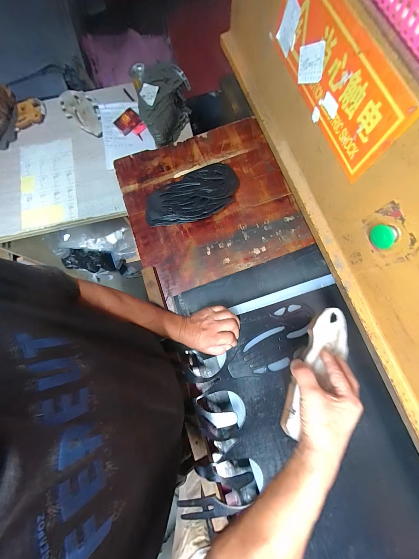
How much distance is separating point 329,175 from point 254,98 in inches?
12.52

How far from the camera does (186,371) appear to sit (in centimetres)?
45.4

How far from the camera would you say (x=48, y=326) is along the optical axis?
0.802ft

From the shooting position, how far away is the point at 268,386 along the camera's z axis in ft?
1.570

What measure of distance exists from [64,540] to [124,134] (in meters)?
1.007

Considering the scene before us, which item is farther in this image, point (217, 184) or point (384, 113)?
point (217, 184)

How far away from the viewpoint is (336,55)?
0.324m

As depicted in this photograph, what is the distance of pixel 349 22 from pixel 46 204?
0.931m

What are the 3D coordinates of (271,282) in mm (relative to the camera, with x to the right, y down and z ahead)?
(157, 7, 550)

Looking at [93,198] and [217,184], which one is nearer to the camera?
[217,184]

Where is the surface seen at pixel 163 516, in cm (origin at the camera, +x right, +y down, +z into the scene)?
(-5.6, 28.7, 26.3)

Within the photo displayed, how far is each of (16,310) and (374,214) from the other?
508 millimetres

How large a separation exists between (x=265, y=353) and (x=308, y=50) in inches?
22.52

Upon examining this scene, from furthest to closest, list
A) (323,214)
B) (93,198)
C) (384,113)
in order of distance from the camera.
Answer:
(93,198) → (323,214) → (384,113)

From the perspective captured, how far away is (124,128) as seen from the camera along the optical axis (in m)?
0.813

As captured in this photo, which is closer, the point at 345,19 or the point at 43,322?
the point at 43,322

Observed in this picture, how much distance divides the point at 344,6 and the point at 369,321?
49.5 centimetres

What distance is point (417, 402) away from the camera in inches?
15.88

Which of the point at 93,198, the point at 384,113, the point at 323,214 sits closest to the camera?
the point at 384,113

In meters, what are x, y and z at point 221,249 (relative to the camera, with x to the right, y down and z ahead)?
(0.033, -0.082, 0.586)

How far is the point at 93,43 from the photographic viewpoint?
1.504 m

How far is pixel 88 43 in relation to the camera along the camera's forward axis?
5.110 ft

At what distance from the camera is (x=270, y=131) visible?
53.8 cm
